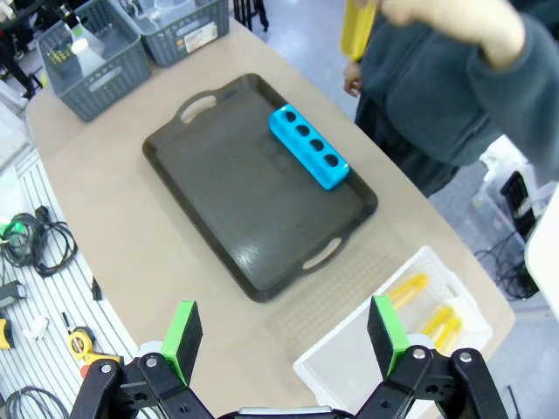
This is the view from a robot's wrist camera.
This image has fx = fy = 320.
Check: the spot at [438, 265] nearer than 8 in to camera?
No.

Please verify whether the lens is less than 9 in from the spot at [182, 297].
No.

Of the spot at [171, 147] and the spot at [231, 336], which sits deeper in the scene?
The spot at [171, 147].

